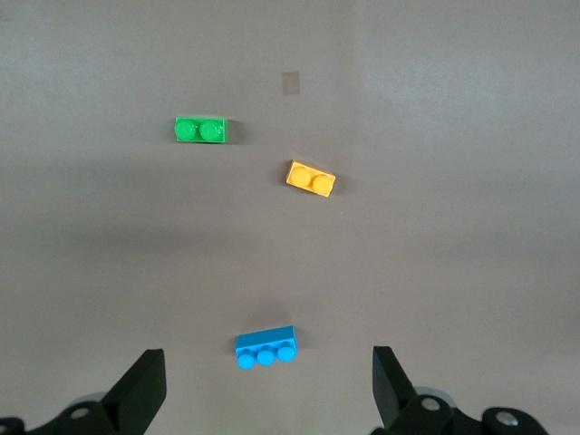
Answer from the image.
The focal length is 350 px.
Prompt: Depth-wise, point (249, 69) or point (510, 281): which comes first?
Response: Point (249, 69)

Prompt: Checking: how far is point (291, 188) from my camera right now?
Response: 52.4 cm

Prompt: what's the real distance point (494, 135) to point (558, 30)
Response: 15.6 cm

